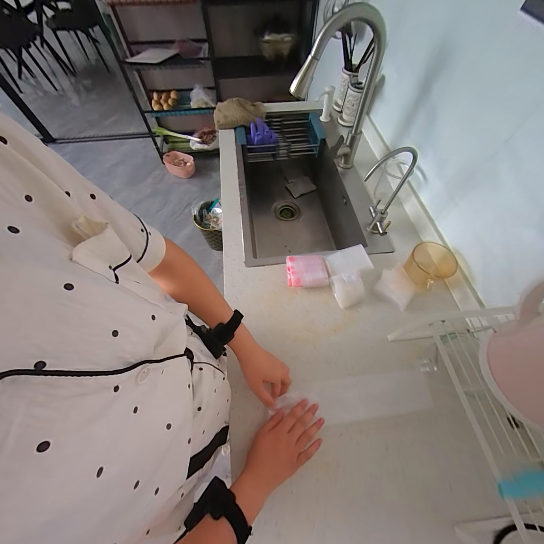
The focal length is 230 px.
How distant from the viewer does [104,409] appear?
162 millimetres

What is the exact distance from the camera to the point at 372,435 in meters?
0.446

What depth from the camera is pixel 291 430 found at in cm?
42.6

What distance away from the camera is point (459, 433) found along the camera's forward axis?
45.9 cm

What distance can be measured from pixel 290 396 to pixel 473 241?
55.9cm

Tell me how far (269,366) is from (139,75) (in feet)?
7.141

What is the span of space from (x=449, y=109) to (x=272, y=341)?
2.345ft

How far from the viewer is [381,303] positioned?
22.65 inches

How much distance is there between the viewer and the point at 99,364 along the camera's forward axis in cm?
16.7

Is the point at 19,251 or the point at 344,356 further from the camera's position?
the point at 344,356

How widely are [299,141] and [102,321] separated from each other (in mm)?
1055

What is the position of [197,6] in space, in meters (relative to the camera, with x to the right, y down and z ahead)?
(-0.455, -1.617, 1.415)

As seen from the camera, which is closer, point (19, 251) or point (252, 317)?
point (19, 251)

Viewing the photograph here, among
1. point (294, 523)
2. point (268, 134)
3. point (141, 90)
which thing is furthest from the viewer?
point (141, 90)

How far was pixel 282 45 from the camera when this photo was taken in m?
1.447

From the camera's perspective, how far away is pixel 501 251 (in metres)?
0.515

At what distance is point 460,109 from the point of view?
547 millimetres

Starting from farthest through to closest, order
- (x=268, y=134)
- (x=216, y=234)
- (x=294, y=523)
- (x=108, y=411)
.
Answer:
1. (x=216, y=234)
2. (x=268, y=134)
3. (x=294, y=523)
4. (x=108, y=411)

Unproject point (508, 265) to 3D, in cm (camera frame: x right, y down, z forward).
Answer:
(52.1, -1.4, 51.2)

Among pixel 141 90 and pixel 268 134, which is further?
pixel 141 90

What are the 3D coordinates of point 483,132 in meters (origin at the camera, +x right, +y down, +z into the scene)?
(0.456, -0.302, 0.501)

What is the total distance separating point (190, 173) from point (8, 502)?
2025mm

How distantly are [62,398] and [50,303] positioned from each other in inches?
2.36
